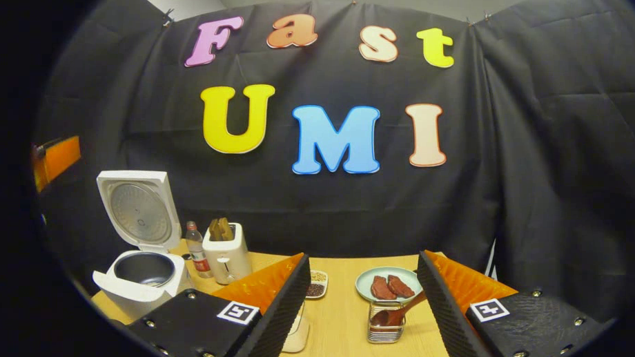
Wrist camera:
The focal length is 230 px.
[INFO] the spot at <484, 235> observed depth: 30.5 inches.
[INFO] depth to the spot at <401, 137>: 33.3 inches.
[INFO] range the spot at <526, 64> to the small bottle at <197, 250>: 60.7 inches.
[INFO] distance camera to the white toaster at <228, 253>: 22.3 inches.
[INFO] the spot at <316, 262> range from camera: 30.0 inches.
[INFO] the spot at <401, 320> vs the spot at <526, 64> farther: The spot at <526, 64>.
